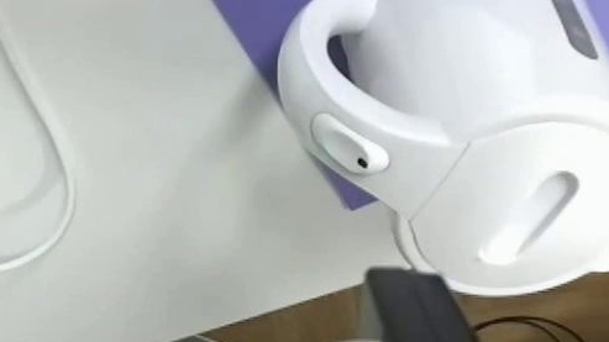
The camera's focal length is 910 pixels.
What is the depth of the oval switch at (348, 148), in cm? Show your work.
Real span: about 3.7 cm
Opposite edges: (311, 125), (382, 170)
Apparent span = sqrt((382 - 311)^2 + (170 - 125)^2) = 84 px
Distance from the camera = focal length * real span / apparent span = 910 * 3.7 / 84 = 40.1 cm
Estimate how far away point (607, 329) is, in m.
1.956
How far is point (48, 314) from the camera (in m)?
0.735
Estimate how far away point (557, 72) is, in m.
0.391
